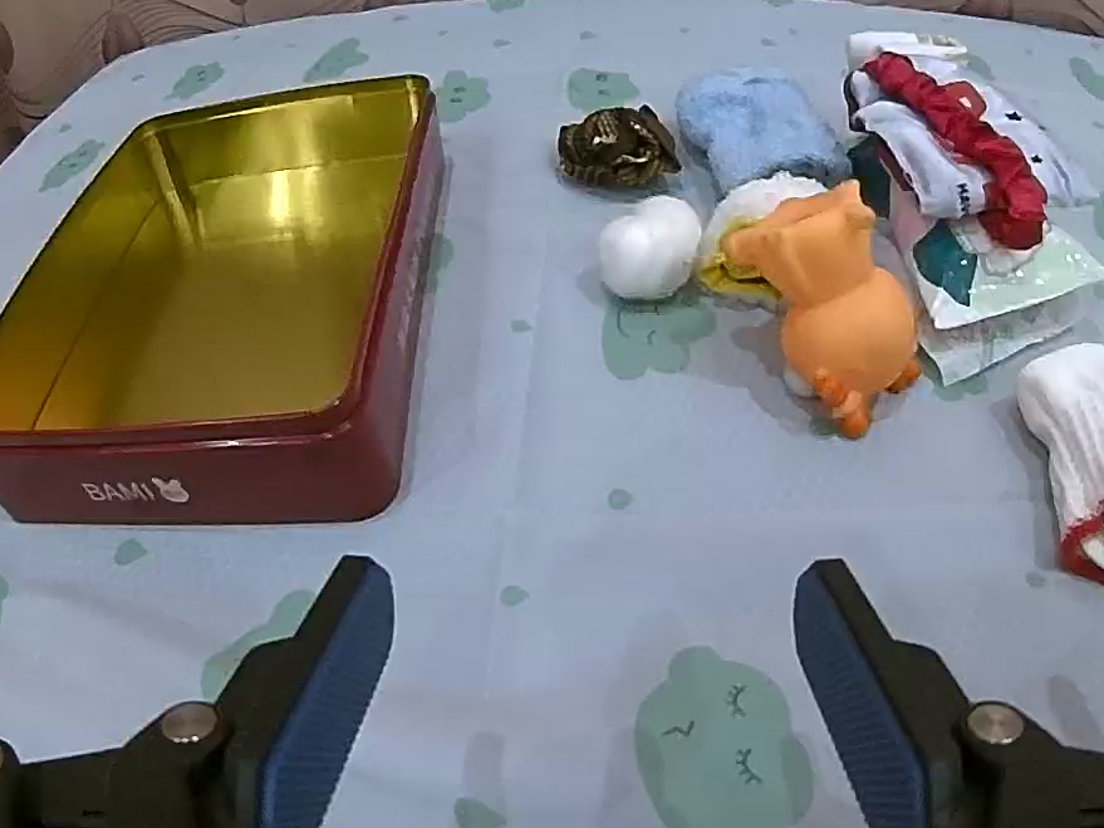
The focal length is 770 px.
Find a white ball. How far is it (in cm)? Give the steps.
Location: (649, 264)
Opposite edges: (650, 197), (650, 302)
Size in the image = 302 - 197 = 105 px
Actual size: about 4.2 cm
Distance = focal length * actual size / size in the image = 770 * 4.2 / 105 = 30.8 cm
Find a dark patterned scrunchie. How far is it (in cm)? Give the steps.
Location: (614, 147)
Opposite edges: (556, 157), (675, 142)
Size in the image = sqrt((675 - 556)^2 + (157 - 142)^2) = 120 px
Actual size: about 6.0 cm
Distance = focal length * actual size / size in the image = 770 * 6.0 / 120 = 38.5 cm
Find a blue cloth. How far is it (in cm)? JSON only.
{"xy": [756, 128], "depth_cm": 36.2}
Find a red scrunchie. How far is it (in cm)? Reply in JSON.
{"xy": [963, 141], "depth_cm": 29.1}
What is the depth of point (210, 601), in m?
0.22
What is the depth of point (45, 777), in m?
0.06
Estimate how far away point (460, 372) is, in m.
0.29
